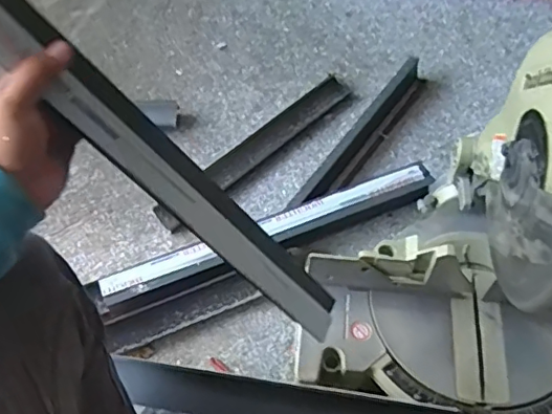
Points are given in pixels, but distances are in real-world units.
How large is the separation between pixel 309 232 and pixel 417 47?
512mm

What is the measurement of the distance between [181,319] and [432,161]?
1.663 ft

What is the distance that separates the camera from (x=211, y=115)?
1102 millimetres

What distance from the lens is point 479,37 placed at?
1.19m

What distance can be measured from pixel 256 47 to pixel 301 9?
0.15 m

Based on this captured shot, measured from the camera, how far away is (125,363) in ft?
2.21

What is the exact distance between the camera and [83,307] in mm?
525

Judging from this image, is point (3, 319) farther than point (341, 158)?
No

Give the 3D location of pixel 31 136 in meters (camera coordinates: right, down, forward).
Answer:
(-0.175, -0.050, 0.410)

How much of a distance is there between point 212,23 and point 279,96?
0.26m

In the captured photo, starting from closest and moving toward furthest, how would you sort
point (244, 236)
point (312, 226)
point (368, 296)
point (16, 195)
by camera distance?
point (16, 195) < point (244, 236) < point (368, 296) < point (312, 226)

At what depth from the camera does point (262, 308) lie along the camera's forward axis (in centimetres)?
87.3

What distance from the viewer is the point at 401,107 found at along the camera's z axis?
109.7 centimetres

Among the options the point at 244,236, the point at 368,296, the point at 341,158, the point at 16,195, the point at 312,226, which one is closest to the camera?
the point at 16,195

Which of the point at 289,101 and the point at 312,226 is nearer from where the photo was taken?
the point at 312,226

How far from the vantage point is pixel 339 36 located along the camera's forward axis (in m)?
1.20

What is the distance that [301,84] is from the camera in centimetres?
113.0

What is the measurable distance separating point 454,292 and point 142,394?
16.77 inches

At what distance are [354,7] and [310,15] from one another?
9.5 cm

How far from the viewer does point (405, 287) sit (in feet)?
2.63

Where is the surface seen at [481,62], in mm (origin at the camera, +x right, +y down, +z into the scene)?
(402, -284, 1160)

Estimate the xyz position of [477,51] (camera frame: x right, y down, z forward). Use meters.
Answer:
(0.399, -0.308, 1.175)
